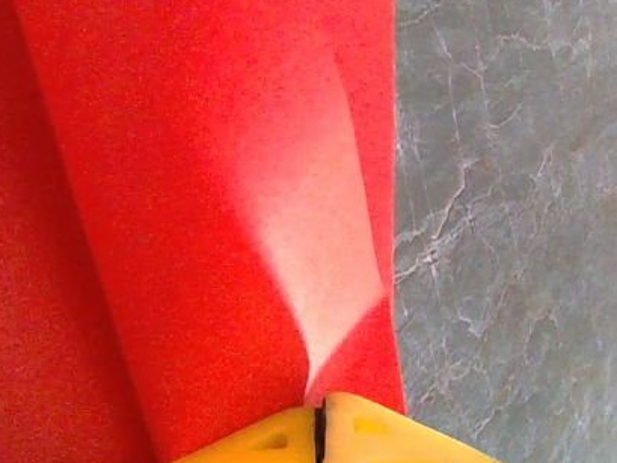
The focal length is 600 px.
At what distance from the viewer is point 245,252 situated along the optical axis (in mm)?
76

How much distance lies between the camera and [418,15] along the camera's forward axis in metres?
0.115

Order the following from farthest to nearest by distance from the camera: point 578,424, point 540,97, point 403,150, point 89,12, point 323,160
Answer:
point 578,424 > point 540,97 > point 403,150 > point 323,160 > point 89,12

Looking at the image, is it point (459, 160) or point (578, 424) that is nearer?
point (459, 160)

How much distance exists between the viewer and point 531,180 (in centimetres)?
15.9

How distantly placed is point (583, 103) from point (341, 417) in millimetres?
145

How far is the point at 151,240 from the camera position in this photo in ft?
0.227

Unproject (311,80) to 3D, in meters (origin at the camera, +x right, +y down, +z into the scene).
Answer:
(0.000, -0.021, 0.082)

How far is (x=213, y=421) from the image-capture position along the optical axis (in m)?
0.077

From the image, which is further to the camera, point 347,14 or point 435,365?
point 435,365

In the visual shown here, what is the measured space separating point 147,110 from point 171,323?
2.5 centimetres

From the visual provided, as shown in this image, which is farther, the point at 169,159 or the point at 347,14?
the point at 347,14

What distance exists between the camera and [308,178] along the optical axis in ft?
0.274

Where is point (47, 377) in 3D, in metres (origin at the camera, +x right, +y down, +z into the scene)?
(-0.029, 0.016, 0.067)

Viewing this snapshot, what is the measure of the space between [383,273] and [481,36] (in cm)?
6.2

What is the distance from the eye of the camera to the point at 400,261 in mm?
116

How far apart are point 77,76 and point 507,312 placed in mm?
124

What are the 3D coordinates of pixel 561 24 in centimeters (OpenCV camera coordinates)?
(7.4, -6.0, 16.7)

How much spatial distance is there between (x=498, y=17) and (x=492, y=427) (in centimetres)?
10.2

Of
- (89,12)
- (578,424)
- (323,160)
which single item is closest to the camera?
(89,12)

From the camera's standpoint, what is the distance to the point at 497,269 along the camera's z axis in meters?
0.147

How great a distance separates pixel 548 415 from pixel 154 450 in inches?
5.59

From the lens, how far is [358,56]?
101mm
